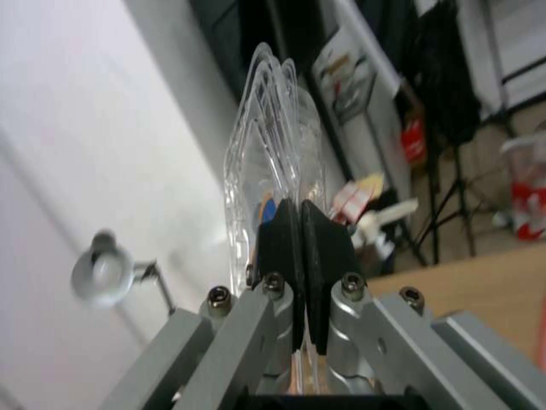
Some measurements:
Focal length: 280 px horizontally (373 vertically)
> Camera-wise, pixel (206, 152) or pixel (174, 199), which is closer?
Pixel (206, 152).
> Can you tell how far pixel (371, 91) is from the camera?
Approximately 164.3 cm.
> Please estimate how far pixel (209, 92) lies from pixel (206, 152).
Approximately 13.7 cm.
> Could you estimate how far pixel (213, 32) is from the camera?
Approximately 72.6 cm.
